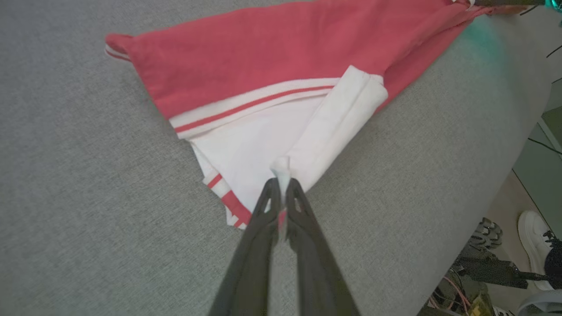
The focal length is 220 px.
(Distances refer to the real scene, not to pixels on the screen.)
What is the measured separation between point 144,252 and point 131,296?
28mm

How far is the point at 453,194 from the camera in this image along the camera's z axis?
0.774 ft

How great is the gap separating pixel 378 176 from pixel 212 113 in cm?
15.8

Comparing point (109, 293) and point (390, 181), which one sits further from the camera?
point (390, 181)

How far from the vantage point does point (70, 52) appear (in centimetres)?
15.6

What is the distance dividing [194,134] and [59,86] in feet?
0.349

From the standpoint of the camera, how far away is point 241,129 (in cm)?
16.0

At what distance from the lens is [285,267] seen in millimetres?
159

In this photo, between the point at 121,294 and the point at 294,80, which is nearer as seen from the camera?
the point at 121,294

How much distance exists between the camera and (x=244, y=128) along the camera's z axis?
0.527 feet

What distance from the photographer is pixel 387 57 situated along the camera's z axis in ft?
0.638

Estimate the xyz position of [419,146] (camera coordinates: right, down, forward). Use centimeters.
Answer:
(15.1, -2.2, 22.8)

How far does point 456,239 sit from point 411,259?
72 millimetres

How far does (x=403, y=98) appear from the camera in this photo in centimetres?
23.3

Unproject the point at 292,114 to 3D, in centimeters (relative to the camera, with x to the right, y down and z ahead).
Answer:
(0.9, -4.1, 16.7)

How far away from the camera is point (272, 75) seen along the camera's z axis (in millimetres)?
171

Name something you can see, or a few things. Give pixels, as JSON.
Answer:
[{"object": "white shoe", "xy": [533, 236]}]
